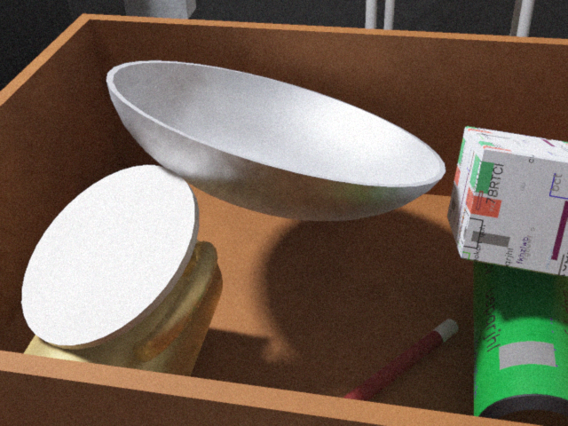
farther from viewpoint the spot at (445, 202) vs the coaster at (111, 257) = The spot at (445, 202).
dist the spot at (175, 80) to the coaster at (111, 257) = 14.7 cm.
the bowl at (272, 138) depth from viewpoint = 45.8 cm.
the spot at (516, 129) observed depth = 48.3 cm.
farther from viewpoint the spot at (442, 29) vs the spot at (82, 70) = The spot at (442, 29).
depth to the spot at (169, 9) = 257.2 cm.
